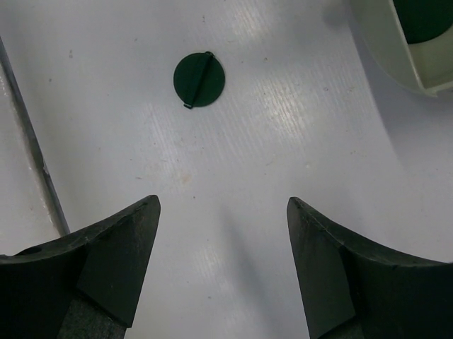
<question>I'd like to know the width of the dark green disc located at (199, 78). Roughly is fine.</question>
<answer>Around 5 cm.</answer>
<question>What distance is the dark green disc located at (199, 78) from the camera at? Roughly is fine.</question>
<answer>Around 27 cm.</answer>
